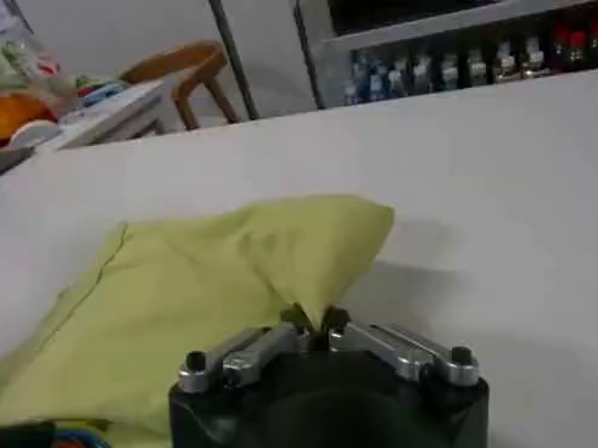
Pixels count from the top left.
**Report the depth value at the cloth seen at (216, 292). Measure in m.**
0.286

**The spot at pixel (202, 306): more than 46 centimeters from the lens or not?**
No

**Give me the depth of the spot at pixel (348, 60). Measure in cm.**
136.8

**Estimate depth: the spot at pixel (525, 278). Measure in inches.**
8.8

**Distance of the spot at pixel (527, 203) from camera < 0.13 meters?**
No

